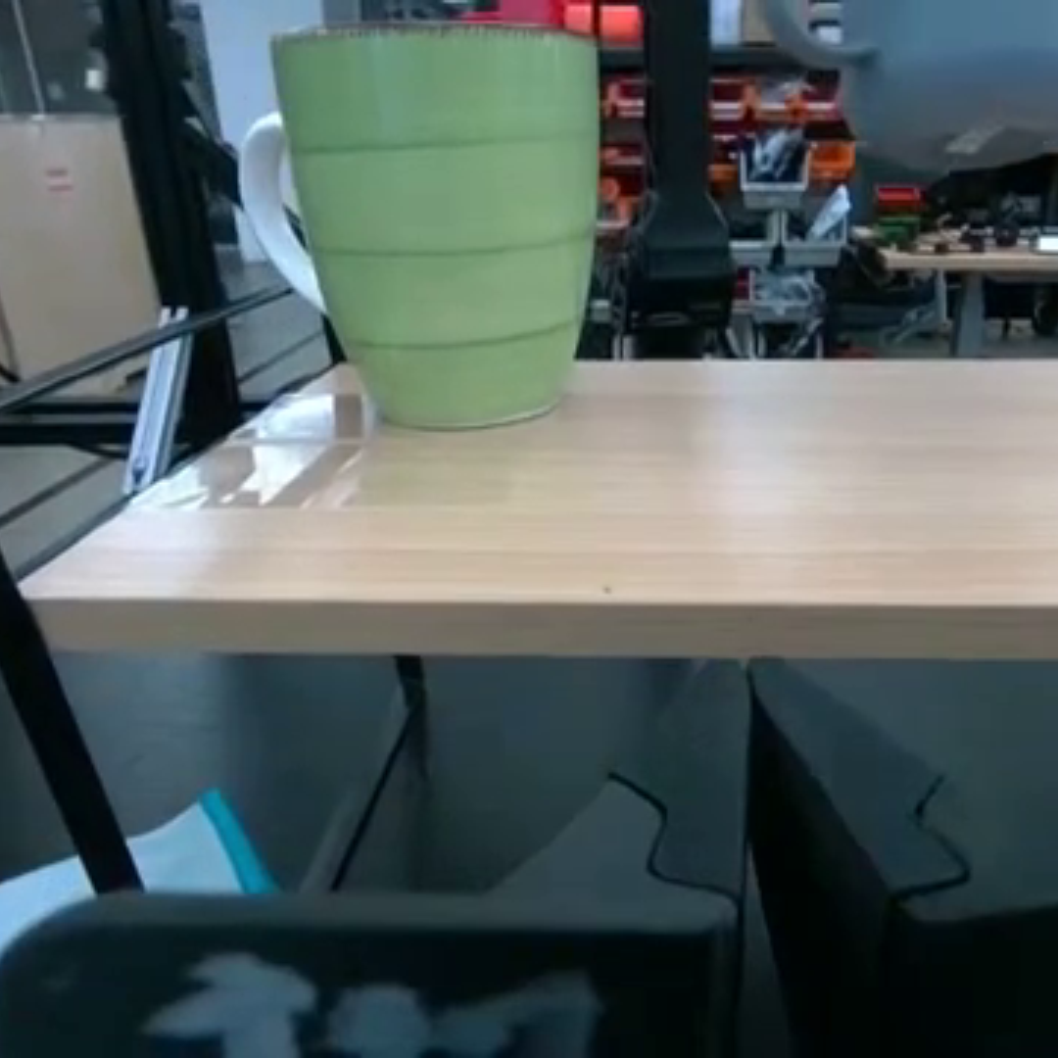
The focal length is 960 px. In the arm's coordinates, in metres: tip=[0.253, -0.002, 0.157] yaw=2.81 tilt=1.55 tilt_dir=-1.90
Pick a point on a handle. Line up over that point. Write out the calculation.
Handle: pixel (263, 157)
Spot straight below the gripper: (734, 875)
Gap right in the image ≈ -0.128 m
Gap up in the image ≈ 0.222 m
Image right, in the arm's axes = (cos(yaw), sin(yaw)) = (cos(2.81), sin(2.81)) = (-0.946, 0.326)
Image up, in the arm's axes = (-sin(yaw), cos(yaw)) = (-0.326, -0.946)
Move = gap right × image right + gap up × image up = -0.128 × (-0.946, 0.326) + 0.222 × (-0.326, -0.946) = (0.049, -0.252) m
Goal = tip + move = (0.253, -0.002) + (0.049, -0.252) = (0.302, -0.254) m
Length of the move = √(0.049² + (-0.252)²) = 0.257 m
Lined up to begin with (within 0.02 m)? 0.257 ≥ 0.02, so no
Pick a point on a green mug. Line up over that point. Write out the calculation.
Green mug: pixel (439, 113)
Spot straight below the gripper: (734, 875)
Gap right in the image ≈ -0.060 m
Gap up in the image ≈ 0.166 m
Image right, in the arm's axes = (cos(yaw), sin(yaw)) = (cos(2.81), sin(2.81)) = (-0.946, 0.326)
Image up, in the arm's axes = (-sin(yaw), cos(yaw)) = (-0.326, -0.946)
Move = gap right × image right + gap up × image up = -0.060 × (-0.946, 0.326) + 0.166 × (-0.326, -0.946) = (0.003, -0.177) m
Goal = tip + move = (0.253, -0.002) + (0.003, -0.177) = (0.256, -0.179) m
Length of the move = √(0.003² + (-0.177)²) = 0.177 m
Lined up to begin with (within 0.02 m)? 0.177 ≥ 0.02, so no
